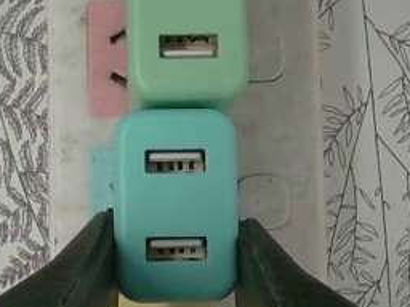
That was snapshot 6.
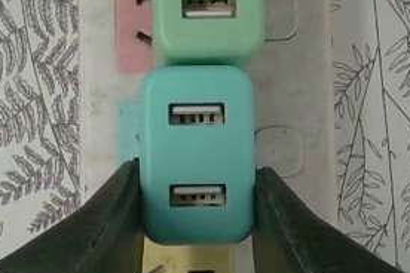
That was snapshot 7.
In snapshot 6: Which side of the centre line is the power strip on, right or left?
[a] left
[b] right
b
